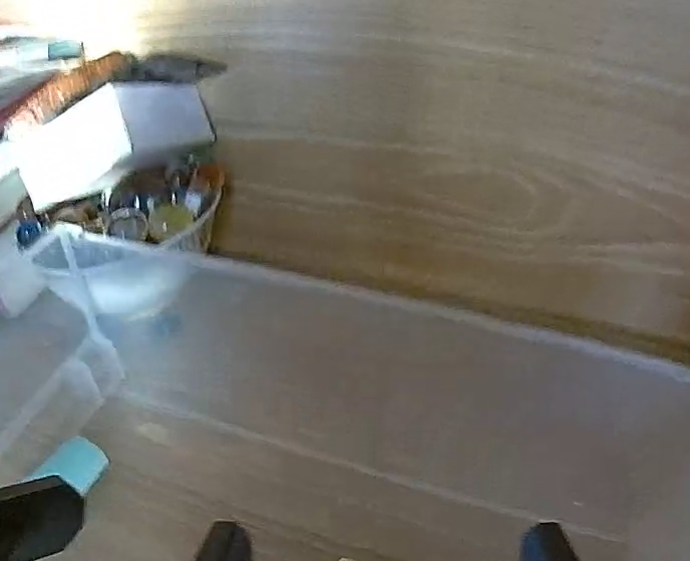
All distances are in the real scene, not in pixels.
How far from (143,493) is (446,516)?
117 millimetres

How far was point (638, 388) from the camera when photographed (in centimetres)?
17.3

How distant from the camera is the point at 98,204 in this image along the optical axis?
28.5cm

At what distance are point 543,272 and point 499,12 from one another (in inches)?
5.03

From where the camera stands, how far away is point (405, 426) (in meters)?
0.219

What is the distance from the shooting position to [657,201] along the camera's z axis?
254 millimetres

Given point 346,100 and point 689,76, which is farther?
point 346,100

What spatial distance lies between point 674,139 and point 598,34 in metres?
0.056

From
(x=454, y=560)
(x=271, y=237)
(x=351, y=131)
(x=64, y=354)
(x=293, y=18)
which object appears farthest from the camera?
(x=271, y=237)

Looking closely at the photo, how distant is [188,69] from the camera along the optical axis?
289mm

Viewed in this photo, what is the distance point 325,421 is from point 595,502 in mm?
107

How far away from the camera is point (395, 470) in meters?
0.225

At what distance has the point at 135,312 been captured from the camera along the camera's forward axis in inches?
9.71

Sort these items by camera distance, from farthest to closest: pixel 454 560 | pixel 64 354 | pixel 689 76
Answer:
1. pixel 64 354
2. pixel 689 76
3. pixel 454 560

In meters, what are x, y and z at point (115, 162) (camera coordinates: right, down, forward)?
(-0.101, -0.055, 0.259)

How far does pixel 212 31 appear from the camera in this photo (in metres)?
0.289

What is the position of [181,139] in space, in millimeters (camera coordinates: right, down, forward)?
(-79, -70, 290)

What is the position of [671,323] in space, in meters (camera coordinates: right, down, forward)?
(0.163, 0.017, 0.280)

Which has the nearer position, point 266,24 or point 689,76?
point 689,76

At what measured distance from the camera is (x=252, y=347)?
0.227 m

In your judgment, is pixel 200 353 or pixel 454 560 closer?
pixel 454 560

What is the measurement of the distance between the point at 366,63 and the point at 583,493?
8.03 inches
